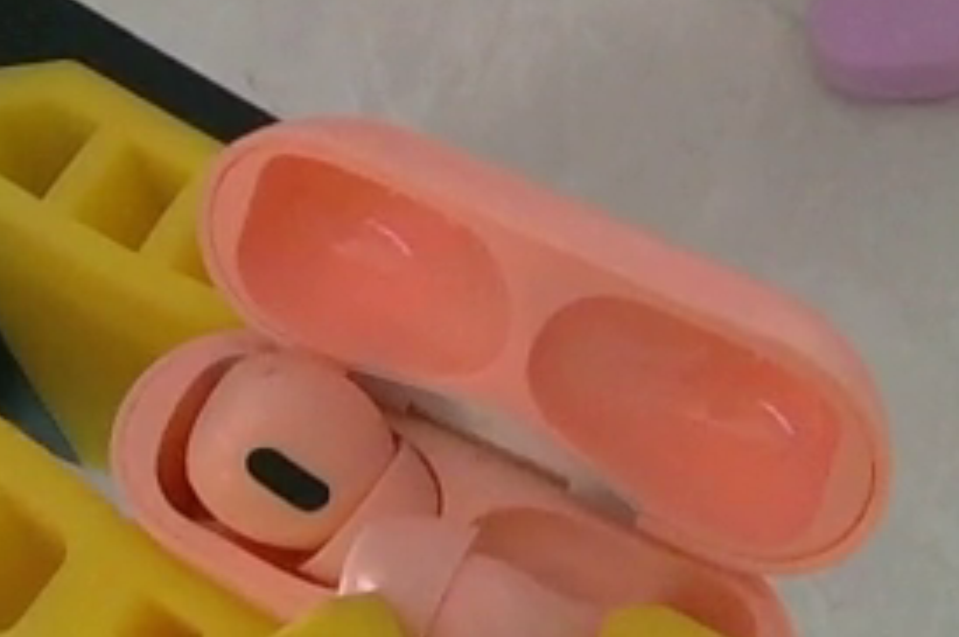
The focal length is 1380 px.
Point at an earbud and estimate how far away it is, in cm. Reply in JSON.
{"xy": [299, 456], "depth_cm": 10.7}
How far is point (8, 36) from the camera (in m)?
0.140
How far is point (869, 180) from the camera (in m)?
0.411
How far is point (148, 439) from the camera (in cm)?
11.5
